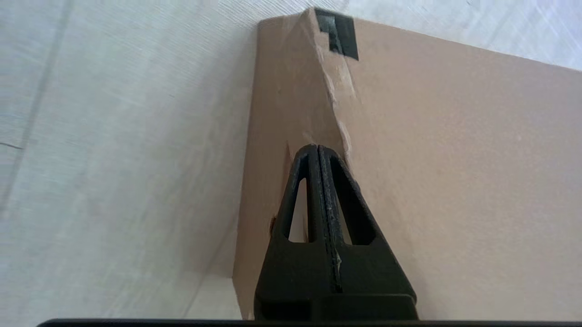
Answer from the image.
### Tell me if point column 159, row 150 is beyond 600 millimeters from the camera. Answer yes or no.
no

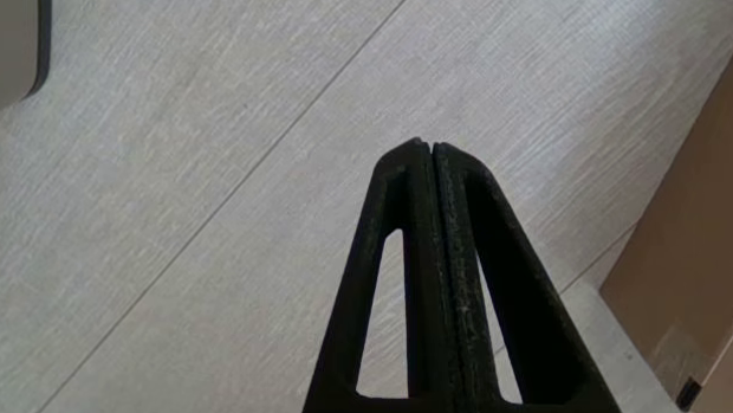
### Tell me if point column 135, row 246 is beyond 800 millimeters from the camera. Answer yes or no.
no

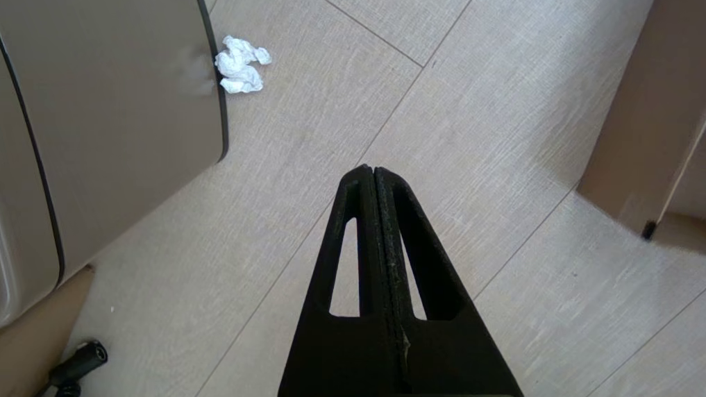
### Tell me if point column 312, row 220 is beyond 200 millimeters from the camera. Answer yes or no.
yes

